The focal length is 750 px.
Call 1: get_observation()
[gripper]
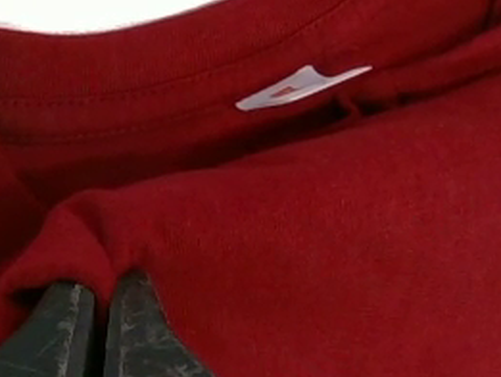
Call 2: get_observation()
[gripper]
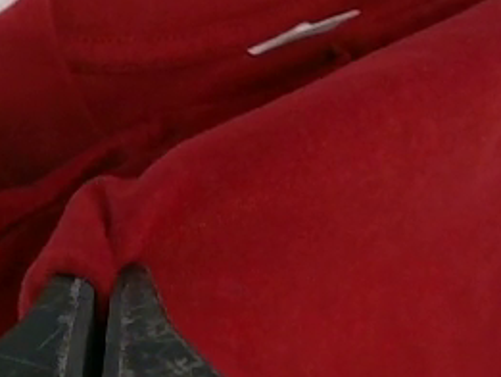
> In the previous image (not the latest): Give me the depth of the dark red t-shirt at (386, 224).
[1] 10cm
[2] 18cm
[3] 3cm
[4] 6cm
[2]
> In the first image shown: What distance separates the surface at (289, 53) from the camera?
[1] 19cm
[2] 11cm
[1]
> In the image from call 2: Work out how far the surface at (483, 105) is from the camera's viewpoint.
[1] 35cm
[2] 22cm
[2]
